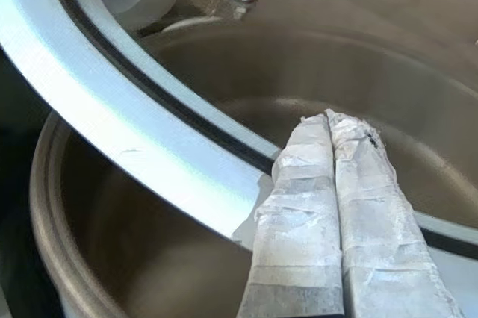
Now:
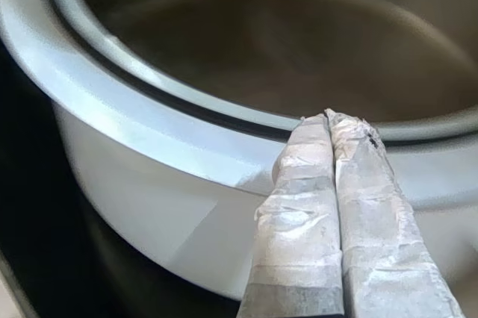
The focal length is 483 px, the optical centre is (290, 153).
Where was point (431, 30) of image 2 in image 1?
[450, 171]
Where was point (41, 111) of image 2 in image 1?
hidden
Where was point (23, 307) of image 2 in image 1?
out of view
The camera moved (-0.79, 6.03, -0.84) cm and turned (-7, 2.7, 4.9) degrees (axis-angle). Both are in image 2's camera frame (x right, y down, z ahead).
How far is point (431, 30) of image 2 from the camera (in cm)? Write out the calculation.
Same point in image 1: (450, 171)
Lens distortion: small
Without the rotation = (450, 171) rotated by (7, -2.7, -4.9) degrees = (424, 99)
Disparity in y = 99 - 30 = 69 px
Pixels from centre = 99 - 153 = -54 px
Depth = (focal length * move down - pixels from centre * move ahead) / disparity = (483 * 6.03 - (-54) * (-0.84)) / 69 = (2912.49 - 45.36) / 69 = 2867.13 / 69 = 41.6 cm
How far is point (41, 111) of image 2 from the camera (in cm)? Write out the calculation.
Same point in image 1: hidden, so can't triangulate
Depth by eye: about 34.6 cm
